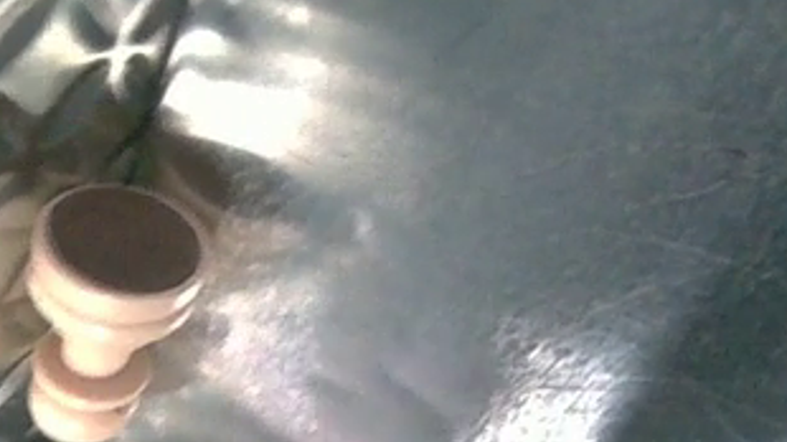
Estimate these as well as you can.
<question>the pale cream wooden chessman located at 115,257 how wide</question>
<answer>about 1.3 cm</answer>
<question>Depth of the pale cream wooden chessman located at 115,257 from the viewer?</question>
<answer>about 8.8 cm</answer>
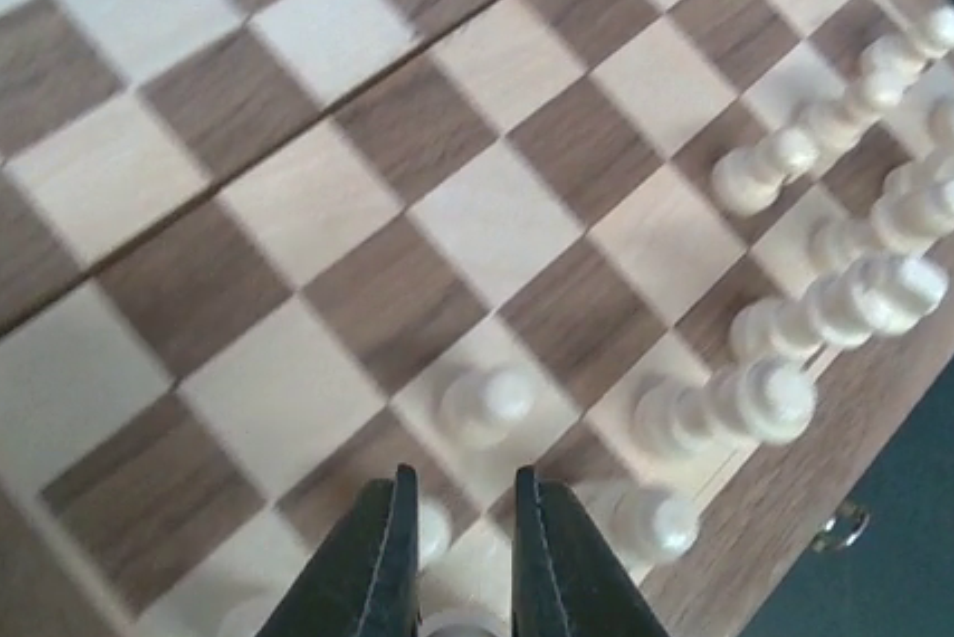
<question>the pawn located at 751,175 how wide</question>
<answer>about 1.3 cm</answer>
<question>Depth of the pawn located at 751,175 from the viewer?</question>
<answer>about 20.6 cm</answer>
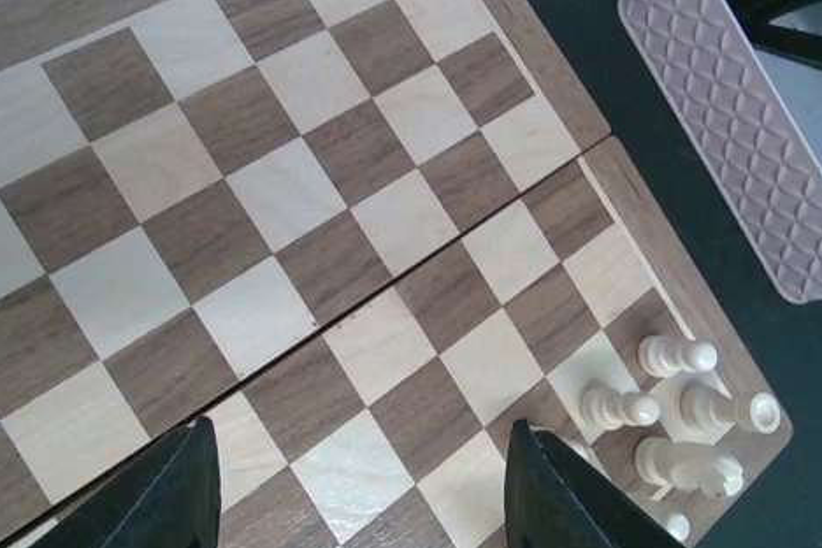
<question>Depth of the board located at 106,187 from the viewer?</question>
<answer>about 21.3 cm</answer>
